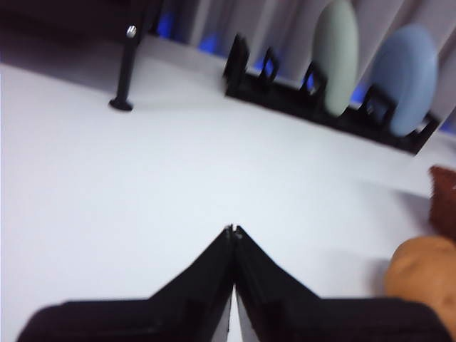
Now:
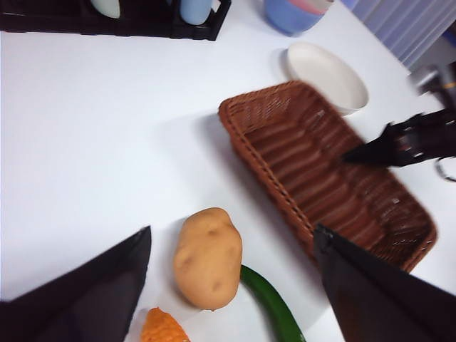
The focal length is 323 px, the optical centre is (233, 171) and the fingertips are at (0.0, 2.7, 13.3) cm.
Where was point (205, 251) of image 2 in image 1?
[434, 262]
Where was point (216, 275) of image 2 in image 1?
[448, 288]
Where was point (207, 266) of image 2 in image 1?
[437, 275]
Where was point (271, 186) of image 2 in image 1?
out of view
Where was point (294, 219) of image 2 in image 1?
out of view
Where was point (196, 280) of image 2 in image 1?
[422, 285]
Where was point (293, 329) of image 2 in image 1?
out of view
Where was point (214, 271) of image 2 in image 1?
[446, 282]
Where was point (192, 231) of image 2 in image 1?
[415, 244]
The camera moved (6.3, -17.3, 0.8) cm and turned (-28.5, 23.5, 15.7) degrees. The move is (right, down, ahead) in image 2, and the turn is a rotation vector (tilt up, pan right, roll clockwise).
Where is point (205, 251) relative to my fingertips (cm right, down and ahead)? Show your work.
Same point in image 1: (434, 262)
Lens distortion: small
Without the rotation = (434, 262) rotated by (28.5, -23.5, -15.7) degrees = (276, 62)
Parallax in y = 62 - 251 = -189 px
Pixels from centre = 62 - 171 = -109 px
Depth = (focal length × move down - pixels from centre × move ahead) / parallax = (323 × (-17.3) - (-109) × 0.8) / (-189) = (-5587.9 - (-87.2)) / (-189) = -5500.7 / (-189) = 29.1 cm
Right of the camera = (x - centre x) × depth / focal length = (205 - 233) × 29.1 / 323 = -2.5 cm
Down from the camera = (y - centre y) × depth / focal length = (251 - 171) × 29.1 / 323 = 7.2 cm
From the fingertips = (right, down, depth) - fingertips = (-2.5, 7.2, 29.1) - (0.0, 2.7, 13.3) = (-2.5, 4.5, 15.8) cm
Is that point where the fingertips would close? no
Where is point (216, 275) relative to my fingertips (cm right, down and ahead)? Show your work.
Same point in image 1: (448, 288)
Lens distortion: small
Without the rotation = (448, 288) rotated by (28.5, -23.5, -15.7) degrees = (287, 82)
Parallax in y = 82 - 275 = -193 px
Pixels from centre = 82 - 171 = -89 px
Depth = (focal length × move down - pixels from centre × move ahead) / parallax = (323 × (-17.3) - (-89) × 0.8) / (-193) = (-5587.9 - (-71.2)) / (-193) = -5516.7 / (-193) = 28.6 cm
Right of the camera = (x - centre x) × depth / focal length = (216 - 233) × 28.6 / 323 = -1.5 cm
Down from the camera = (y - centre y) × depth / focal length = (275 - 171) × 28.6 / 323 = 9.2 cm
From the fingertips = (right, down, depth) - fingertips = (-1.5, 9.2, 28.6) - (0.0, 2.7, 13.3) = (-1.5, 6.5, 15.3) cm
Is that point where the fingertips would close? no
